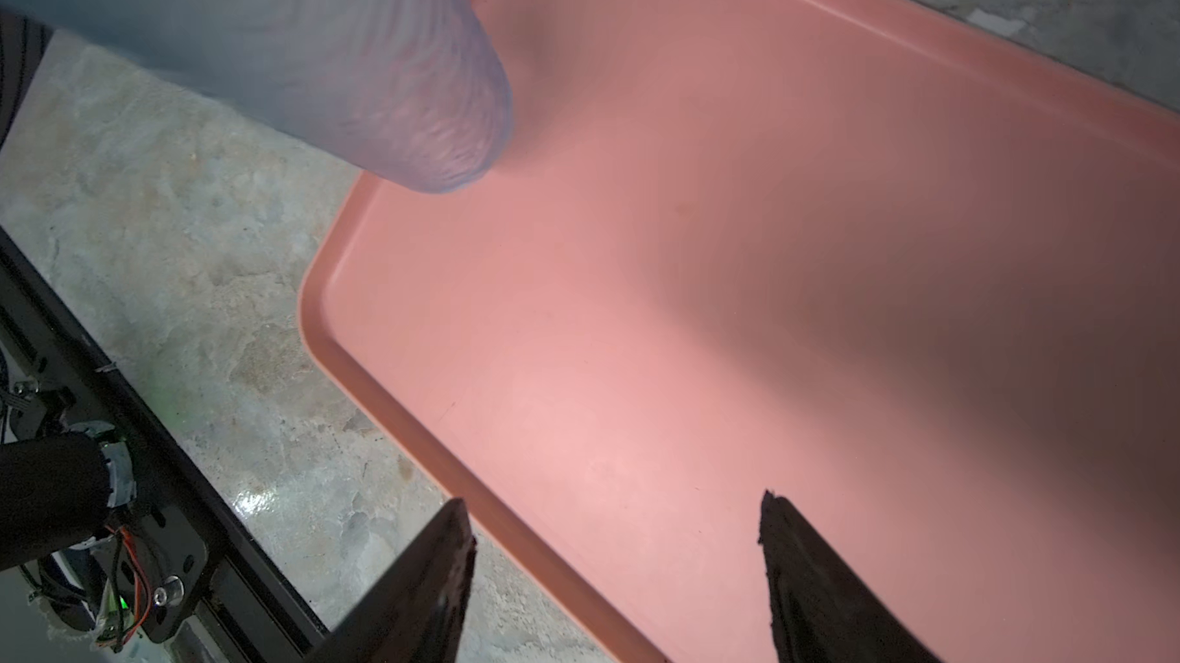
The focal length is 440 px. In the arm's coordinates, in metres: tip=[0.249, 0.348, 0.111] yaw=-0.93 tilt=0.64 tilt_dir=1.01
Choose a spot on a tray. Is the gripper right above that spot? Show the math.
Tray: pixel (826, 255)
Where the gripper would land: (665, 428)
Offset right in the picture: about 0.068 m
Offset up in the picture: about 0.069 m
Picture right, in the arm's axes = (cos(yaw), sin(yaw)) = (cos(-0.93), sin(-0.93)) = (0.598, -0.802)
Picture up, in the arm's axes = (-sin(yaw), cos(yaw)) = (0.802, 0.598)
Move = offset right * picture right + offset up * picture up = 0.068 * (0.598, -0.802) + 0.069 * (0.802, 0.598) = (0.096, -0.013) m
Goal = tip + move = (0.249, 0.348) + (0.096, -0.013) = (0.345, 0.335) m
Length of the move = sqrt(0.096^2 + (-0.013)^2) = 0.097 m
Lined up (within 0.02 m)? 0.097 >= 0.02, so no
